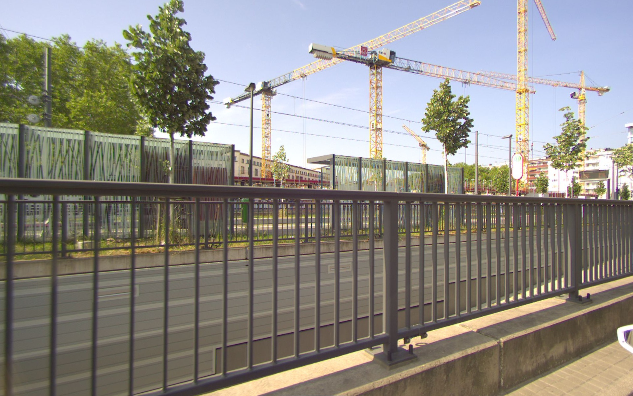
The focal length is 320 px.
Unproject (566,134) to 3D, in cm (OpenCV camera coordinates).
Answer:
(1364, -352, 1791)

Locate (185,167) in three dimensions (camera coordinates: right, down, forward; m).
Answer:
(-3.71, -0.87, 9.05)

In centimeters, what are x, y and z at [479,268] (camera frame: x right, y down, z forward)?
(581, 237, 1172)

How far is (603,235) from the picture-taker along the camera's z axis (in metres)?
3.69

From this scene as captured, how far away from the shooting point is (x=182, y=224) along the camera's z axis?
9.15 meters

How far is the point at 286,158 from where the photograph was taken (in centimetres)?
2572

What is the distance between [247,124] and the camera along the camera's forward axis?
10.2m

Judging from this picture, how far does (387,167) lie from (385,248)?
4.42 metres

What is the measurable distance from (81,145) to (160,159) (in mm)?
1877

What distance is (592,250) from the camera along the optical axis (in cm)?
363

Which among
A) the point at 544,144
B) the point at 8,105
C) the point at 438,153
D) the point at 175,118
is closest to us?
the point at 175,118

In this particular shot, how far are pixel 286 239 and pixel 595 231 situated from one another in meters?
6.97

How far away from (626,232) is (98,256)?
26.7 ft

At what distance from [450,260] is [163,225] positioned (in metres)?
8.75

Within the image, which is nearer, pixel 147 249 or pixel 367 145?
pixel 147 249

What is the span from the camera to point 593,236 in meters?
3.58

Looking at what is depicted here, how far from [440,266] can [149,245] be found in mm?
8476

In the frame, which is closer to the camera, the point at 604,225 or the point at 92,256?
the point at 604,225

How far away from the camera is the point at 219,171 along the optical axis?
9657 millimetres

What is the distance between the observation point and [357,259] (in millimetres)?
8891

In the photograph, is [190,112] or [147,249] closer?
[147,249]

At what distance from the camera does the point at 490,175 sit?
1670 inches

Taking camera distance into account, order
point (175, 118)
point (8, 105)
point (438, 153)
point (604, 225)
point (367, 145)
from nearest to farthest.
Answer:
point (604, 225) → point (175, 118) → point (438, 153) → point (8, 105) → point (367, 145)
